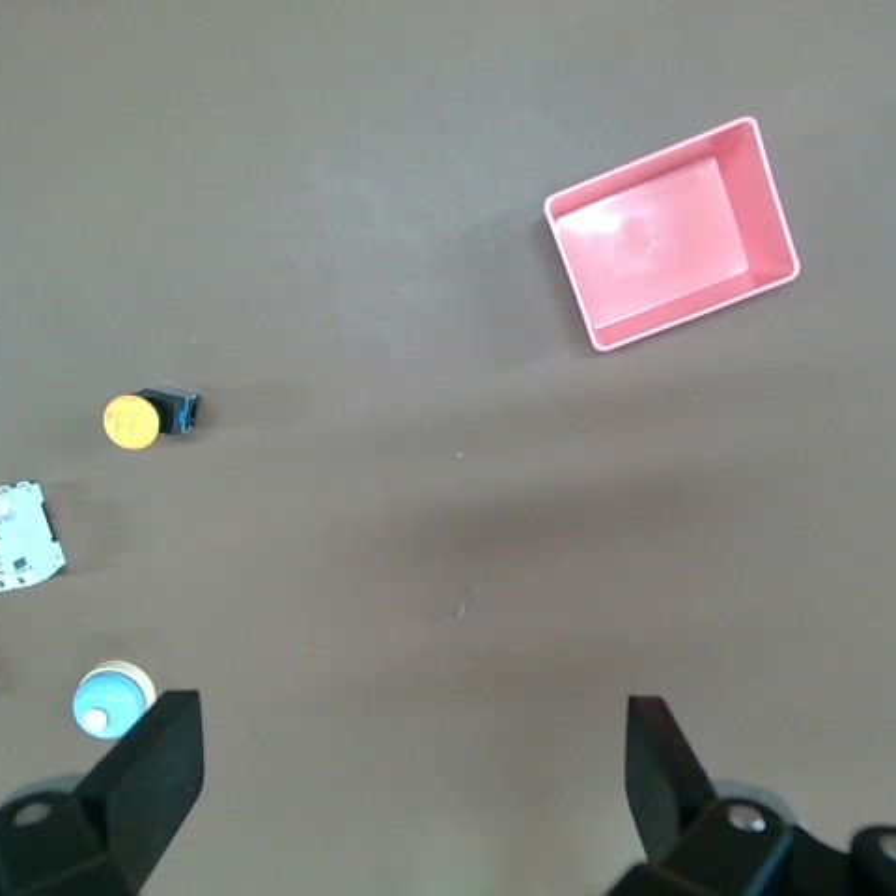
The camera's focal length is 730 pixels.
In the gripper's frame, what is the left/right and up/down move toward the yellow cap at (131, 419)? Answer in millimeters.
Left by 221 mm, then up by 42 mm
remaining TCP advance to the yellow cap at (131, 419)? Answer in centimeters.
34.6 cm
